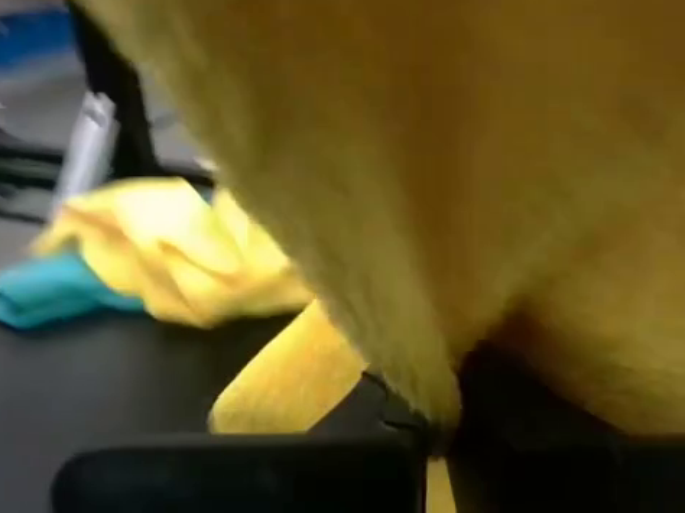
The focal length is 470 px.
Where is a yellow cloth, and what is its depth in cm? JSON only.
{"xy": [178, 252], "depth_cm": 28.5}
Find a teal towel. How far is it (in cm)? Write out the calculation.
Pixel: (46, 291)
Edge pixels: (51, 257), (61, 320)
Span in the image = √((61 - 51)² + (320 - 257)²) = 64 px
True span ≈ 4.5 cm
Distance = focal length × true span / span in the image = 470 × 4.5 / 64 = 33.0 cm
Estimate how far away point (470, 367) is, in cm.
7.8
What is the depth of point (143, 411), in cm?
26.8
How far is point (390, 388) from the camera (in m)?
0.070
